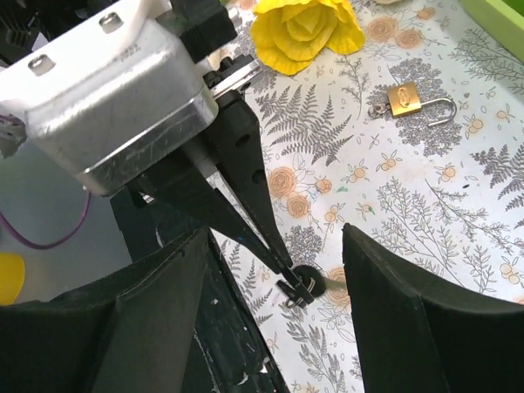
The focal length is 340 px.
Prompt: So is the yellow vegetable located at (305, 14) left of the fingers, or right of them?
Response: right

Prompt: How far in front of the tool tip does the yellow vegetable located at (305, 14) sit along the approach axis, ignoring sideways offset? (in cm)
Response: 35.8

